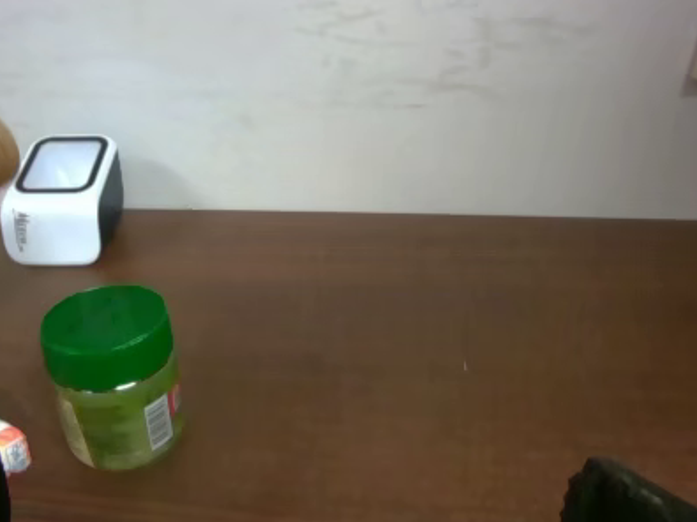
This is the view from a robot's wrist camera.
Q1. If I'm looking through this camera, how far away is pixel [563, 83] in inches? Just the number.
A1. 22.7

Q2. Not the pixel distance, the real one: how far is pixel [149, 22] from pixel [563, 83] in inches? Just the number.
A2. 15.8

Q3. what's the real distance pixel [369, 360] to pixel [629, 233]
In inches, please. Just the number.
A3. 13.9

Q4. Which is closer to the camera if you compare pixel [369, 360] and pixel [362, 242]?
A4. pixel [369, 360]

